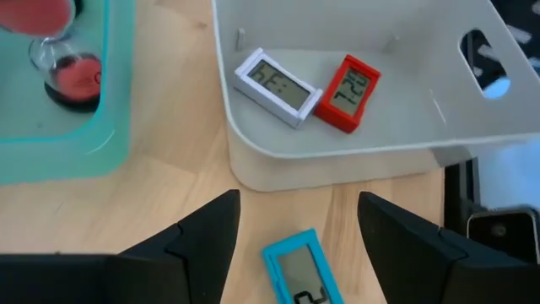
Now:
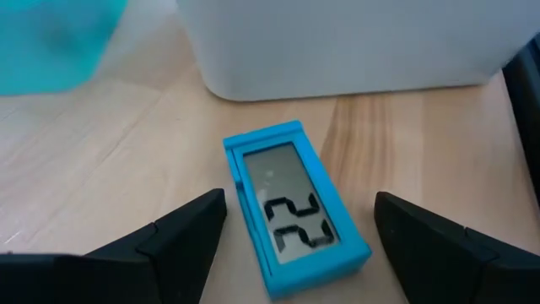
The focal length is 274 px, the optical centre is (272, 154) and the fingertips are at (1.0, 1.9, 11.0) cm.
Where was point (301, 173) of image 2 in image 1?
[314, 271]
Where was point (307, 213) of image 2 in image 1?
[320, 301]
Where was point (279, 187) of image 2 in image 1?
[302, 282]
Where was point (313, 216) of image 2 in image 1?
[323, 303]
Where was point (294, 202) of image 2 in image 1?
[312, 294]
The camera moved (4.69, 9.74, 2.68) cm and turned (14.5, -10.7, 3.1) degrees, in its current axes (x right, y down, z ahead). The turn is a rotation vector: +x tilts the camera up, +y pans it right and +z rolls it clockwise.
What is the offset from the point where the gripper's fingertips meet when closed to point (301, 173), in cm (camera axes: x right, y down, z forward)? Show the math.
Match in image 1: (314, 271)
Lens distortion: small
Without the rotation = (314, 271) rotated by (-14.5, 10.7, -3.1) degrees = (391, 371)
Disparity in y = 371 - 173 = 198 px
Pixels from centre = 371 - 154 = 217 px
Depth = (focal length * move down - pixels from centre * move ahead) / disparity = (274 * 9.74 - 217 * 2.68) / 198 = (2668.76 - 581.56) / 198 = 2087.2 / 198 = 10.5 cm
Right of the camera = (x - centre x) * depth / focal length = (301 - 272) * 10.5 / 274 = 1.1 cm
Down from the camera = (y - centre y) * depth / focal length = (173 - 154) * 10.5 / 274 = 0.7 cm
Offset = (right, down, depth) - fingertips = (1.1, 0.7, 10.5) - (1.0, 1.9, 11.0) = (0.1, -1.2, -0.5) cm
Is that point where the fingertips would close? maybe
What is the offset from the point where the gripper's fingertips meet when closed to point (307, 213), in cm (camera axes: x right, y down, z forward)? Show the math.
Match in image 1: (320, 301)
Lens distortion: small
Without the rotation = (320, 301) rotated by (-14.5, 10.7, -3.1) degrees = (404, 416)
Disparity in y = 416 - 213 = 203 px
Pixels from centre = 416 - 154 = 262 px
Depth = (focal length * move down - pixels from centre * move ahead) / disparity = (274 * 9.74 - 262 * 2.68) / 203 = (2668.76 - 702.16) / 203 = 1966.6 / 203 = 9.7 cm
Right of the camera = (x - centre x) * depth / focal length = (307 - 272) * 9.7 / 274 = 1.2 cm
Down from the camera = (y - centre y) * depth / focal length = (213 - 154) * 9.7 / 274 = 2.1 cm
Offset = (right, down, depth) - fingertips = (1.2, 2.1, 9.7) - (1.0, 1.9, 11.0) = (0.2, 0.2, -1.3) cm
Is that point where the fingertips would close? yes
